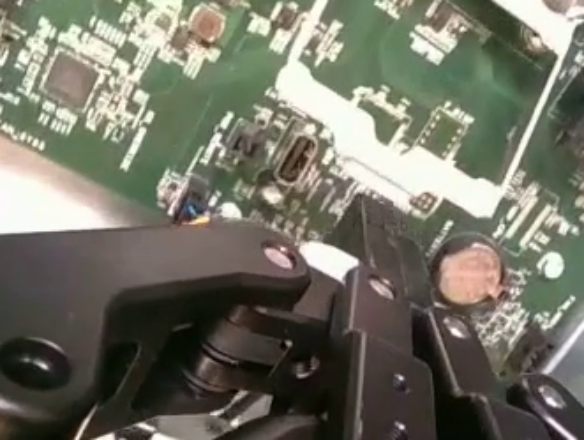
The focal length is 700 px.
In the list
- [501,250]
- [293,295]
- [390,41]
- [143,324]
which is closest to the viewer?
[143,324]

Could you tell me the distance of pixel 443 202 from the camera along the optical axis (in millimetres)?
202

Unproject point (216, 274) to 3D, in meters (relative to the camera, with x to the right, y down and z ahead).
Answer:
(-0.011, 0.008, 0.102)

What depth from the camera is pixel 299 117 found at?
0.633 feet

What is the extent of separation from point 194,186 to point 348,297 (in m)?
0.087

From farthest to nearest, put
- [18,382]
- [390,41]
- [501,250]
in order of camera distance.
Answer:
[501,250] > [390,41] > [18,382]

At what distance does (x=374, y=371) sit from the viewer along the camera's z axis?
0.093 metres

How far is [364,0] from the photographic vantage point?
184 mm

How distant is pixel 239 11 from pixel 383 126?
0.158 ft

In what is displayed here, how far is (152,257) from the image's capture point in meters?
0.098

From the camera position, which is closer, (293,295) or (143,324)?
(143,324)

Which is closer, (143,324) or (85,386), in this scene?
(85,386)

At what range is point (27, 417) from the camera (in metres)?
0.063

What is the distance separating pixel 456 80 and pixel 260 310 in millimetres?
108

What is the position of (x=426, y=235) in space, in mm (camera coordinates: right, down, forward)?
(40, 5, 206)

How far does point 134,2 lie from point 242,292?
0.341 feet

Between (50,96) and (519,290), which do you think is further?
(519,290)

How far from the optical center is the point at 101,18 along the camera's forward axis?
183mm

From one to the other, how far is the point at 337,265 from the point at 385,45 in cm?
7.6

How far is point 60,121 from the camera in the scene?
0.190m

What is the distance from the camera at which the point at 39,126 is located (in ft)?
0.624

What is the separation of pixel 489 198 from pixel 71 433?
0.125 m

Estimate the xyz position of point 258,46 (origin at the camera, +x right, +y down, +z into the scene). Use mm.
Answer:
(-8, -44, 187)
